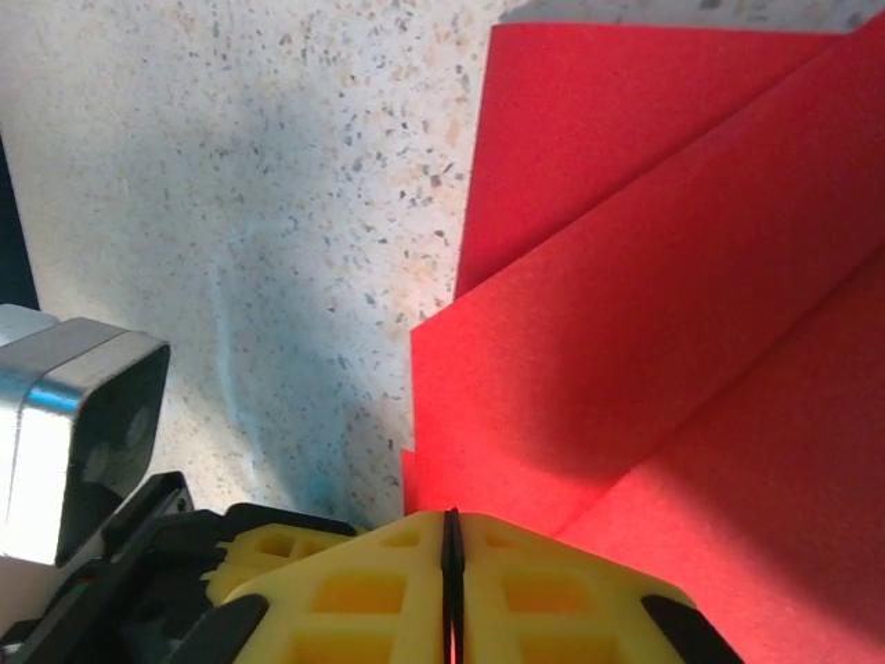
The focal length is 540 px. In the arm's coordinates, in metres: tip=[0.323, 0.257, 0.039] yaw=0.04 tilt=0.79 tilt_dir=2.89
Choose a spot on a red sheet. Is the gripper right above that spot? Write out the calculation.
Red sheet: at (557, 374)
Going straight down, the gripper lands at: (545, 479)
Gap right in the image ≈ 0.003 m
Gap up in the image ≈ 0.024 m
Image right, in the arm's axes = (cos(yaw), sin(yaw)) = (cos(0.04), sin(0.04)) = (0.999, 0.040)
Image up, in the arm's axes = (-sin(yaw), cos(yaw)) = (-0.040, 0.999)
Move = gap right × image right + gap up × image up = 0.003 × (0.999, 0.040) + 0.024 × (-0.040, 0.999) = (0.002, 0.024) m
New position = tip + move = (0.323, 0.257) + (0.002, 0.024) = (0.325, 0.281) m
Length of the move = √(0.002² + 0.024²) = 0.024 m
Lined up (within 0.02 m)? 0.024 ≥ 0.02, so no
